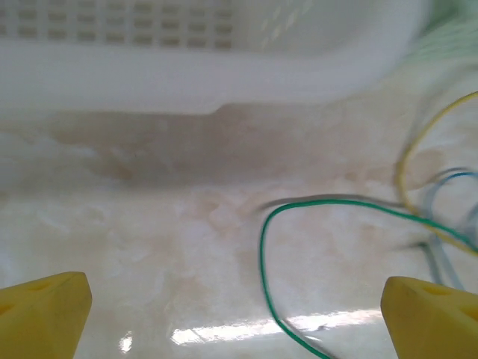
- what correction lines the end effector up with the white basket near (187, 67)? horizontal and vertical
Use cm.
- left by 1.3cm and up by 6.5cm
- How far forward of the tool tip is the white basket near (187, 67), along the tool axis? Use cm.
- roughly 1.1cm
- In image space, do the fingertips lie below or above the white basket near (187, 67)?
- below
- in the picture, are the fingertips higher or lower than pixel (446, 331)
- higher
